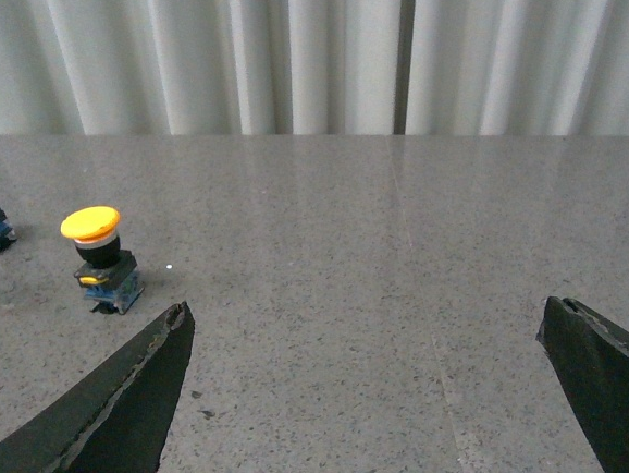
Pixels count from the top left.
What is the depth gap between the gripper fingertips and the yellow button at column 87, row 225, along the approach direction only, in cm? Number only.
18.1
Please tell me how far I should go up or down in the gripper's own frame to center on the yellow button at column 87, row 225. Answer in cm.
8.6 down
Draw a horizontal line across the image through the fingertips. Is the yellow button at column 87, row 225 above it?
yes
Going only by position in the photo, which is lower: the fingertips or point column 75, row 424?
point column 75, row 424
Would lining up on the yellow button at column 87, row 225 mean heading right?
no
